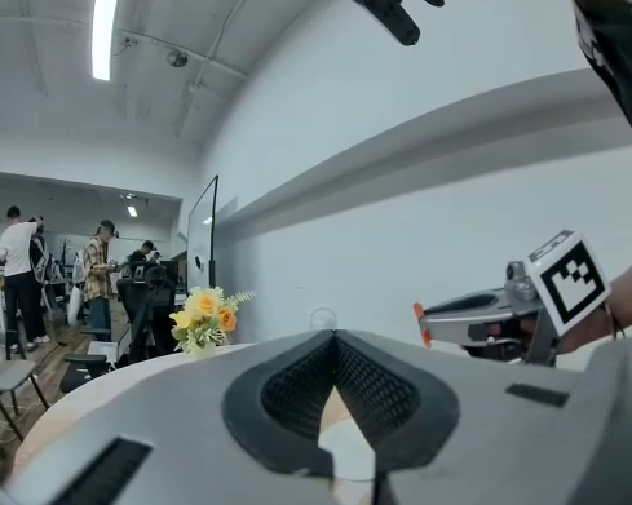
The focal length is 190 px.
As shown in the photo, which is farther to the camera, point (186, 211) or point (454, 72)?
point (186, 211)

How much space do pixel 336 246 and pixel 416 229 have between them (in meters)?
0.350

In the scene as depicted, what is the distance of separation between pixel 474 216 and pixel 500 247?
0.376ft

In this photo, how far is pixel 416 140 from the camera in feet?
1.704

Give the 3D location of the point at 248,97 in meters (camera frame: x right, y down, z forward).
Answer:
(-0.605, -1.318, 1.340)

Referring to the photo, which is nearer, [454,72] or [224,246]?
[454,72]

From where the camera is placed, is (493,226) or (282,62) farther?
(282,62)

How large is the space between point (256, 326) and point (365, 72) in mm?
1599

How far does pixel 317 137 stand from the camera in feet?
2.282

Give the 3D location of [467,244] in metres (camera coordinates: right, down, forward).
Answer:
(0.435, -0.014, 0.472)

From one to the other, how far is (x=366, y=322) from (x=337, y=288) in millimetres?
185

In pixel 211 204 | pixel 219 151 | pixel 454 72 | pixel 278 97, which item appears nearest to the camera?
pixel 454 72

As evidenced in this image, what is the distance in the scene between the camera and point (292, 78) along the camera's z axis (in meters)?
0.866

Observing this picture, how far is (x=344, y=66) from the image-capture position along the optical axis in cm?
59.1

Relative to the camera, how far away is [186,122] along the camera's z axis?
82.46 inches

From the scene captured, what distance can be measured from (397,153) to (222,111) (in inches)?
95.35

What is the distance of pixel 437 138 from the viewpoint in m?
0.499

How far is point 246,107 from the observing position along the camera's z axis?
52.80 inches

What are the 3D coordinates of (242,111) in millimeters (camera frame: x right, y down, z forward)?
(-664, -1209, 1397)

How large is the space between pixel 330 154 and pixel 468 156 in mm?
462

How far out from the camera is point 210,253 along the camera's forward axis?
114.4 centimetres

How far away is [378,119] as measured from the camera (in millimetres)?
499

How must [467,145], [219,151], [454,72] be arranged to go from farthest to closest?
[219,151], [467,145], [454,72]
